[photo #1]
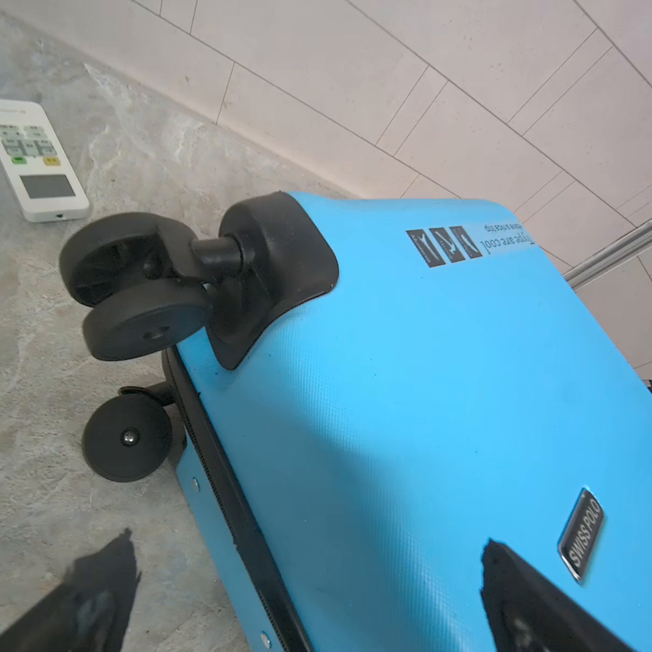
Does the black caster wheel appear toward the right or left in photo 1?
Left
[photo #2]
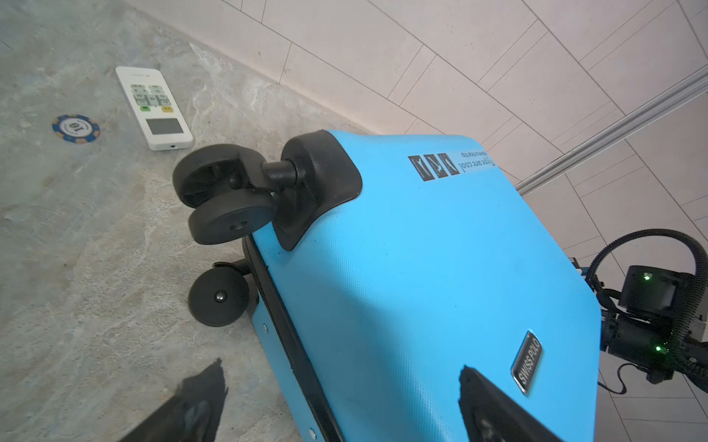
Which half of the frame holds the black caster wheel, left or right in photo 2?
Left
